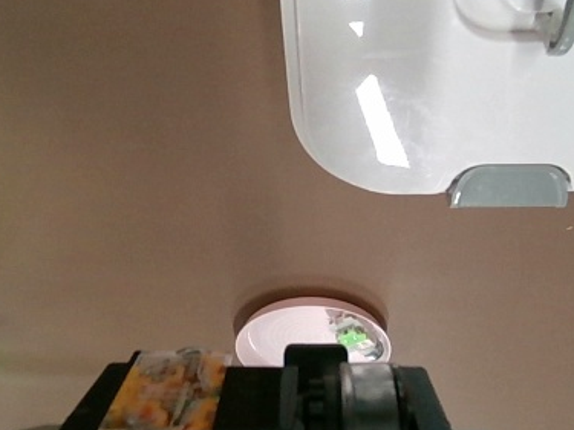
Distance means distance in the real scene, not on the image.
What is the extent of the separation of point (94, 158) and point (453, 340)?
1.502 ft

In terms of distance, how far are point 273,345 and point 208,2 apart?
0.431m

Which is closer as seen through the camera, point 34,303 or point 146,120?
point 146,120

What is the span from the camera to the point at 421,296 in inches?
25.55

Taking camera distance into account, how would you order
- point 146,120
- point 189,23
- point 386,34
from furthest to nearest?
1. point 146,120
2. point 189,23
3. point 386,34

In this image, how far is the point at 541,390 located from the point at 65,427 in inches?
31.11

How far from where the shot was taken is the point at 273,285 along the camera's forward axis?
2.117 feet

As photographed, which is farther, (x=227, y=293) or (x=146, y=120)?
(x=227, y=293)

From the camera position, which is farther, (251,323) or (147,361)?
(251,323)

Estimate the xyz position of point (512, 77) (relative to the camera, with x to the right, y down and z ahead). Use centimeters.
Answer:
(10.6, -6.5, 27.3)

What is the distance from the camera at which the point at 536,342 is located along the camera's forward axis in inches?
27.74

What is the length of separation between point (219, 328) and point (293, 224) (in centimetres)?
20.6

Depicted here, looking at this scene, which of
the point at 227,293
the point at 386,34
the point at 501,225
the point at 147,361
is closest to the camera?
the point at 147,361

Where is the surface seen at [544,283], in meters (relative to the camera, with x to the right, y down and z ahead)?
(0.273, 0.073, 0.624)

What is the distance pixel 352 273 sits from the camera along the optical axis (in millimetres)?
626

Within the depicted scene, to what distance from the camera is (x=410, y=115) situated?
292 mm

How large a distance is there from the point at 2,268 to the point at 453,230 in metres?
0.476

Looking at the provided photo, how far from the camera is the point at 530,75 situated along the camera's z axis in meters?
0.273

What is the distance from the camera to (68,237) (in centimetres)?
60.6

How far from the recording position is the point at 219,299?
669mm

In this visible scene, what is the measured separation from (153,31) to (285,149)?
145 millimetres

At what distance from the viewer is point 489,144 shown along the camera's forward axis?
0.987ft

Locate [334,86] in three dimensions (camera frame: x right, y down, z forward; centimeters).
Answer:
(2.3, -6.2, 28.4)
